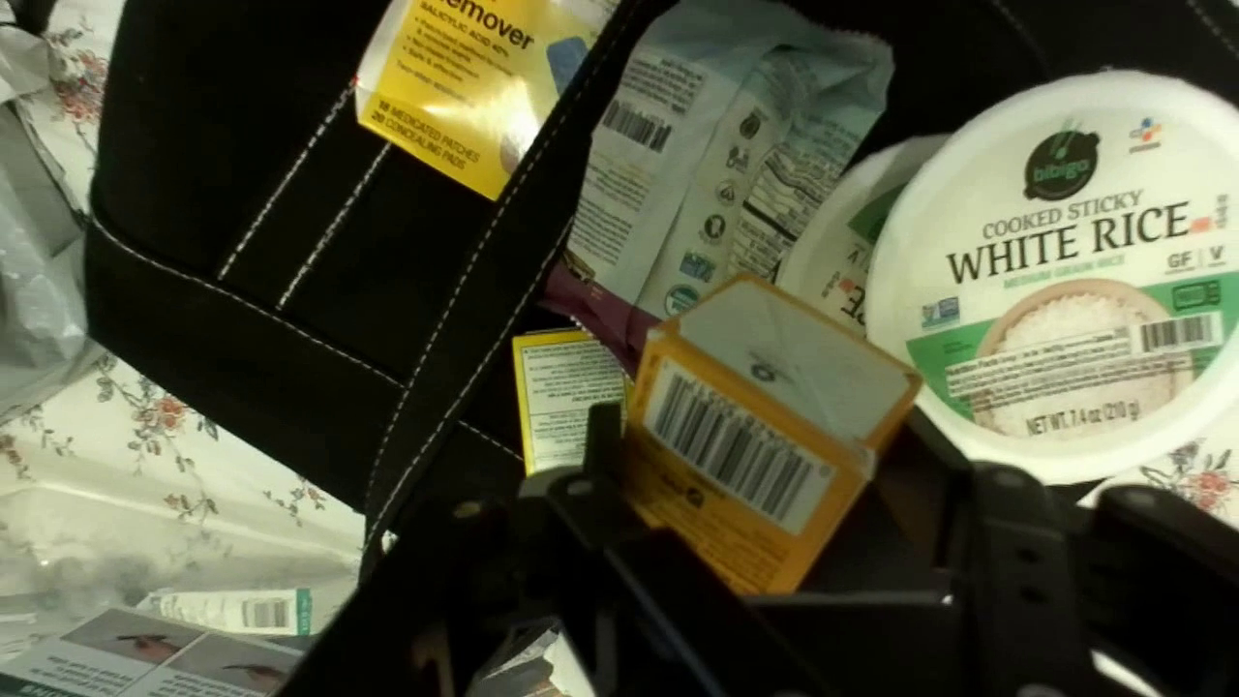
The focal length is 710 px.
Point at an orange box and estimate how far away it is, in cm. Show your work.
Location: (771, 400)
Endpoints: (639, 368), (856, 499)
Apparent size = sqrt((856 - 639)^2 + (499 - 368)^2) = 253 px
Actual size: about 5.1 cm
Depth = focal length * actual size / apparent size = 710 * 5.1 / 253 = 14.3 cm
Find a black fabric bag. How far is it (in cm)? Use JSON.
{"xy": [256, 199], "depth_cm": 28.7}
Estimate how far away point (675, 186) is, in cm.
23.0
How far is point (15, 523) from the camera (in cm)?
45.1
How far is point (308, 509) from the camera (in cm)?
43.2
